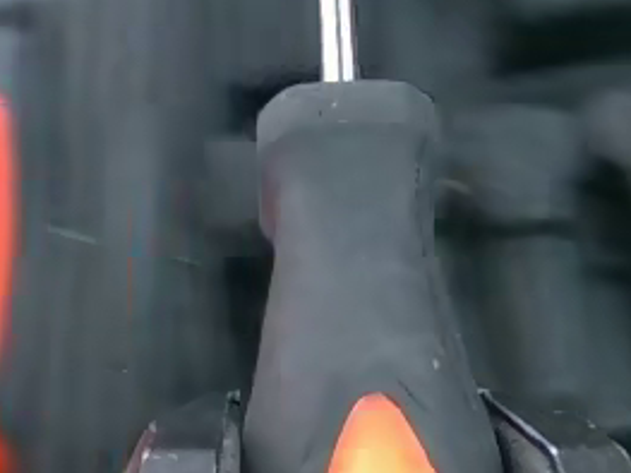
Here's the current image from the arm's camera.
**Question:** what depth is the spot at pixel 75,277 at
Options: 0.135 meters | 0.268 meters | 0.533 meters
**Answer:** 0.135 meters

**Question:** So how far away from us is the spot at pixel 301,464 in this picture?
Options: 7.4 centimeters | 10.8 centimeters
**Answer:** 7.4 centimeters

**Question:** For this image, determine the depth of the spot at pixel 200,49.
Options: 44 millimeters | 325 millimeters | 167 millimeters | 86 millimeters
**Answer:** 167 millimeters

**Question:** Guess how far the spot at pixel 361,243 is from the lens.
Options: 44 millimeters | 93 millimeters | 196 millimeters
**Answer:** 93 millimeters

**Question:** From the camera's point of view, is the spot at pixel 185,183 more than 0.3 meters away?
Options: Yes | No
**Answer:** No

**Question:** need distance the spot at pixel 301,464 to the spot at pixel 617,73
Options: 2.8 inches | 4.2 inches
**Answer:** 4.2 inches

